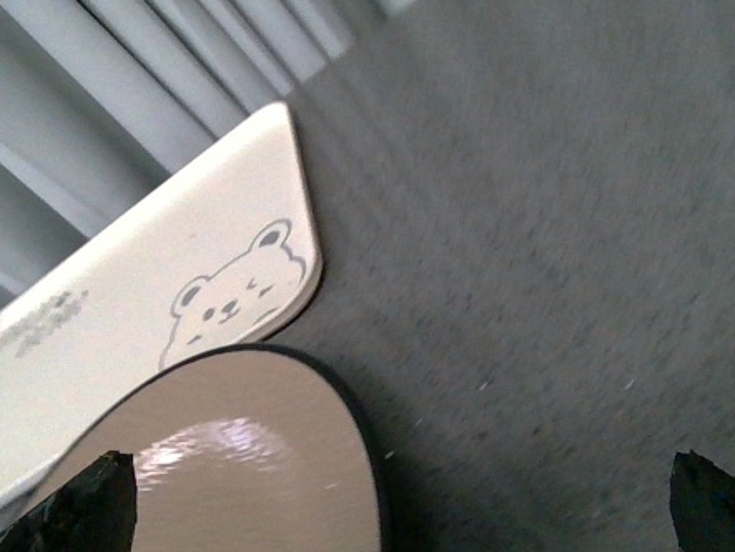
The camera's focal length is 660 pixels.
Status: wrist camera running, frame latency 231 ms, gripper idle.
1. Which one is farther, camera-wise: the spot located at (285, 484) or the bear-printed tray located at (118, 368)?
bear-printed tray
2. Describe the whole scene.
A flat cream-coloured item with rounded corners and a line drawing of a bear lies on a speckled surface, partly overlapped by a round, shiny beige object with a dark rim. Pleated fabric hangs behind them, and dark gripper tips show at the lower corners.
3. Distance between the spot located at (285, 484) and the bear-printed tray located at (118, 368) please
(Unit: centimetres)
24.2
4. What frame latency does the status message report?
231 ms
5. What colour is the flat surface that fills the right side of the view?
The surface is dark grey.
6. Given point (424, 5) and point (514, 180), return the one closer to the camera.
point (514, 180)
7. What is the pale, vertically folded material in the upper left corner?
It looks like a curtain hanging in folds.
